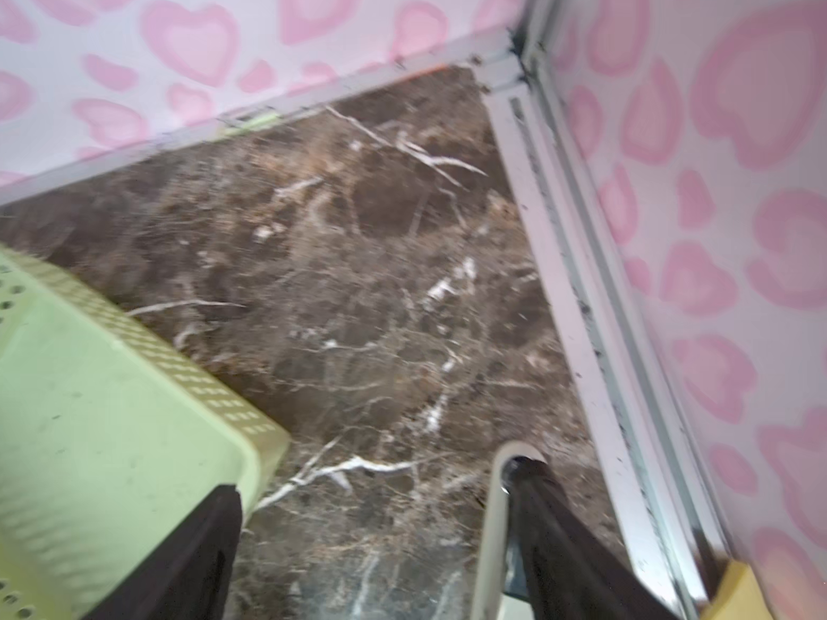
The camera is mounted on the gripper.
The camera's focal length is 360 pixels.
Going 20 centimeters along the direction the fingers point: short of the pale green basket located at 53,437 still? No.
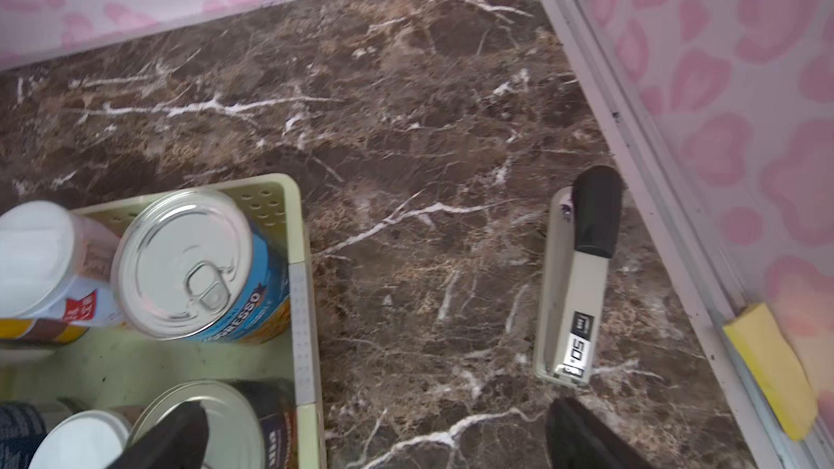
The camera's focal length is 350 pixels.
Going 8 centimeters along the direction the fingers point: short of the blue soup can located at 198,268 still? Yes.
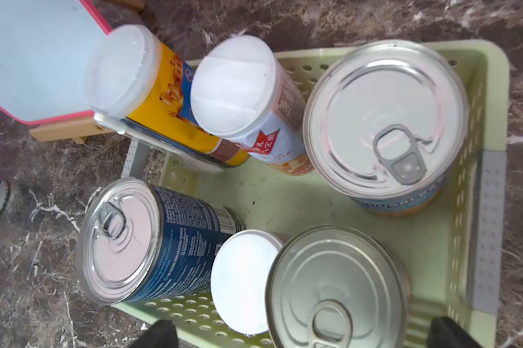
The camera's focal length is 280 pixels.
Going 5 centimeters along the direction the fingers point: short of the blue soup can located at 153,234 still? Yes.
